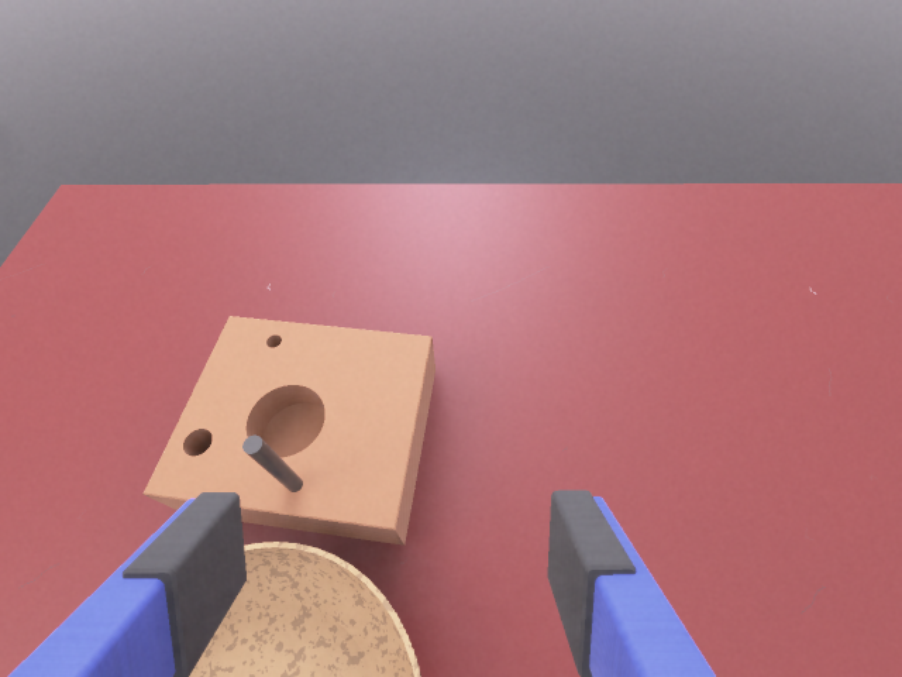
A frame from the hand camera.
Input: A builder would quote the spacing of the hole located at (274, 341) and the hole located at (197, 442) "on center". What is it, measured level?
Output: about 4.9 centimetres
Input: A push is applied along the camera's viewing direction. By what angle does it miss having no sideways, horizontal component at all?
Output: about 33 deg
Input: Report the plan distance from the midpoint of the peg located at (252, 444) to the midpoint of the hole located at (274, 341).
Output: about 6.4 centimetres
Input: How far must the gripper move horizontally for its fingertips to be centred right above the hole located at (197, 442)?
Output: about 9.5 centimetres
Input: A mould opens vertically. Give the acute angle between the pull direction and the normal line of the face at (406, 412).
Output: about 0 deg
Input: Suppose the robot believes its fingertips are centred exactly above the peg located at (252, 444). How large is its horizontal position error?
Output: about 5.3 centimetres
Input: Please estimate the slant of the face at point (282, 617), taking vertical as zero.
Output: about 90 deg
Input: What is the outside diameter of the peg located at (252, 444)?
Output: about 0.6 centimetres
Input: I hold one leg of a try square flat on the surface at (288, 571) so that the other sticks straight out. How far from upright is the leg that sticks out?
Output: about 48 deg
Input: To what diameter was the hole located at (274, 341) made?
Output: about 0.7 centimetres
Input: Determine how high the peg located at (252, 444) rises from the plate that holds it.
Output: about 4.0 centimetres
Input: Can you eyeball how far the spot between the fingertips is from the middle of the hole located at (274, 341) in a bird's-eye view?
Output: about 11.0 centimetres
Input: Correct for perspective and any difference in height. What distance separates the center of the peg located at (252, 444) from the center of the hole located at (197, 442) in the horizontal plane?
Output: about 4.3 centimetres
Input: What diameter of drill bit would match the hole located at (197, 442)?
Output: about 1.1 centimetres
